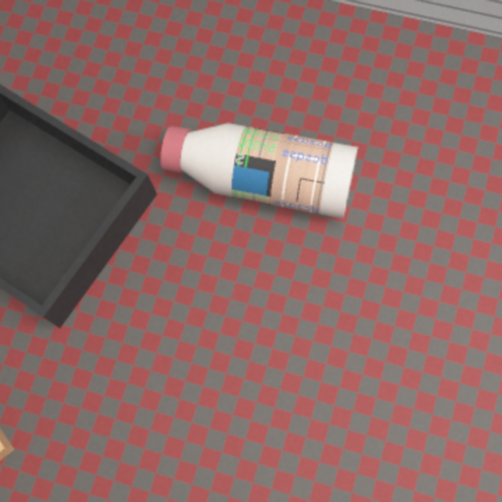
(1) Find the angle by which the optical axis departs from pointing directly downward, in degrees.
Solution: 17 deg
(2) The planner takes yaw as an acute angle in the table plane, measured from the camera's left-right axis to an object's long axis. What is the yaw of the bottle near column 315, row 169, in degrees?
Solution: 13 deg
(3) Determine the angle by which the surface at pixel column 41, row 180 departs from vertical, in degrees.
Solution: 90 deg
